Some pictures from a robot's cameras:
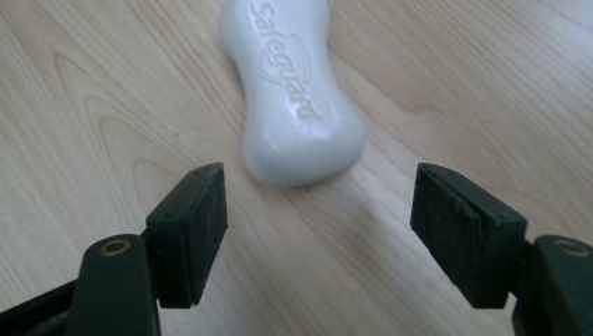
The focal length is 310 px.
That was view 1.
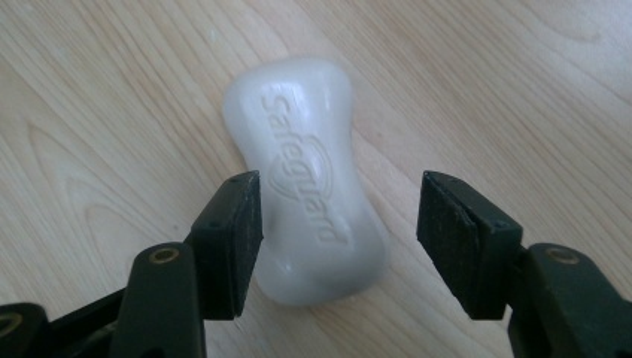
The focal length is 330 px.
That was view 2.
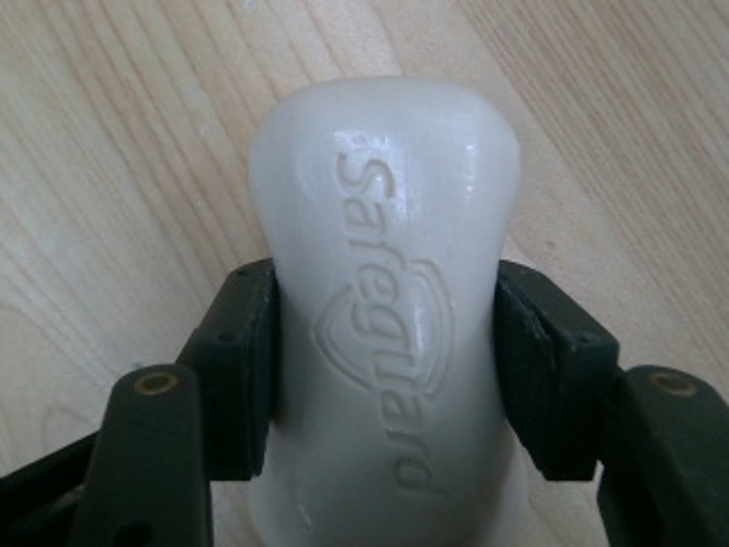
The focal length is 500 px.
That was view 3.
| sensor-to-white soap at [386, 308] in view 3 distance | 78 mm |
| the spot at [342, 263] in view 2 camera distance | 112 mm |
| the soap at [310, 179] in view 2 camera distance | 112 mm |
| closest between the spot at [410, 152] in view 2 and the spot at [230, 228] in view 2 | the spot at [230, 228] in view 2 |
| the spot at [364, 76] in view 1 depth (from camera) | 152 mm |
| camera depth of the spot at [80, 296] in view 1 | 52 mm |
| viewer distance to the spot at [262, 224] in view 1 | 141 mm |
